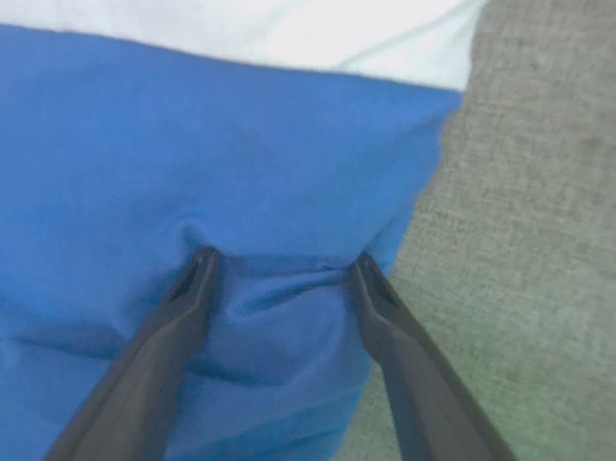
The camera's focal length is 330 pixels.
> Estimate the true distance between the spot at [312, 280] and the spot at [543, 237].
approx 0.057 m
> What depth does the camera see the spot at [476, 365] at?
Roughly 0.091 m from the viewpoint.
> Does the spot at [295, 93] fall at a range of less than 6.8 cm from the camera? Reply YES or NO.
NO
